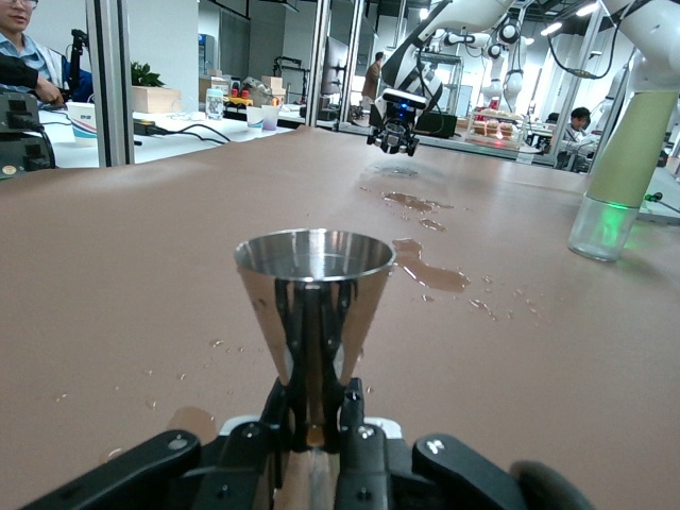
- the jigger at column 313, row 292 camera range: 0.10 m.
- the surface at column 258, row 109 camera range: 1.50 m.
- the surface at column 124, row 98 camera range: 0.63 m.
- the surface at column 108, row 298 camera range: 0.33 m.
